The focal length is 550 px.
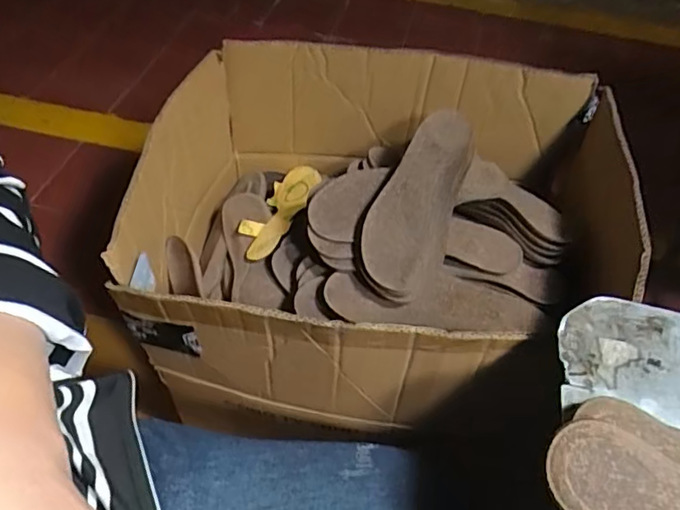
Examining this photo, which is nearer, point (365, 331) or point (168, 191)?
point (365, 331)

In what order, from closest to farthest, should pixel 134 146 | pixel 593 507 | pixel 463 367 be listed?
pixel 593 507 → pixel 463 367 → pixel 134 146

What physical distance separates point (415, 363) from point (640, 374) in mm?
175

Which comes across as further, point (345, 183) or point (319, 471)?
point (345, 183)

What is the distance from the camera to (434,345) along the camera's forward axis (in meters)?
0.46

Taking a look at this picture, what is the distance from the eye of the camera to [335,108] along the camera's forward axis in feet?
2.57

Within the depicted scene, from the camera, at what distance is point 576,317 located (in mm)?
423

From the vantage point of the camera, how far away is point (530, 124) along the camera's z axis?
0.77 meters

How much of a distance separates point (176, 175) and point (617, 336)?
534 millimetres

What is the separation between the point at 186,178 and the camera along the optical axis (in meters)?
0.73

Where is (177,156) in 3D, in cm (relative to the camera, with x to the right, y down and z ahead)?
(-20.4, -12.3, 69.2)

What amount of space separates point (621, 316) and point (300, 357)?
0.27 m

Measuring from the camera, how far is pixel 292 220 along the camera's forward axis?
721 mm

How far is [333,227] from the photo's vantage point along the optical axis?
646 mm

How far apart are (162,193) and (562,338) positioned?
482mm

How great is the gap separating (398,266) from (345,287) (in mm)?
67

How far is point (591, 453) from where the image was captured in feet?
1.05

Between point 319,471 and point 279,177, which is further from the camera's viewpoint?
point 279,177

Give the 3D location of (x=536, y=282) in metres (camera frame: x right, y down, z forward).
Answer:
(0.231, 0.032, 0.647)

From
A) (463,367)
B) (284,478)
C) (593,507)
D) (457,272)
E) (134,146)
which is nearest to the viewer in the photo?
(593,507)

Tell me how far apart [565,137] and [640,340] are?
45.9 cm

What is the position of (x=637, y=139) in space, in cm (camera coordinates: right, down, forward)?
(79.0, -30.7, 146.3)

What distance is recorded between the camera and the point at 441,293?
0.62m
